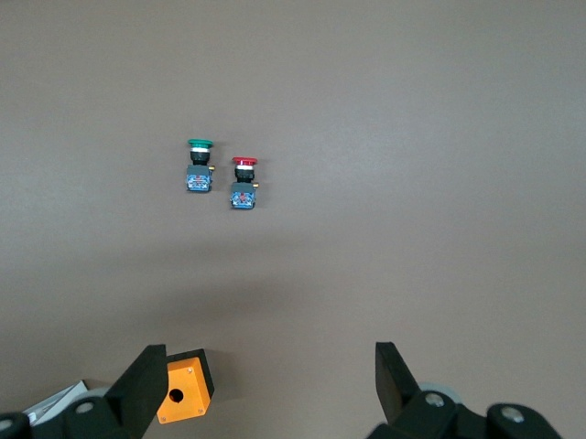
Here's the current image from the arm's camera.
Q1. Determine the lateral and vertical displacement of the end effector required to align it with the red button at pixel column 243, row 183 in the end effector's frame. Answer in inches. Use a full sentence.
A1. The alignment correction needed for the red button at pixel column 243, row 183 in the gripper's own frame is 2.5in left and 2.9in up.

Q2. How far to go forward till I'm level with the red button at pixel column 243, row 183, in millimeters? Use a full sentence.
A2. Along where the gripper points, the separation between its tips and the red button at pixel column 243, row 183 is 383mm.

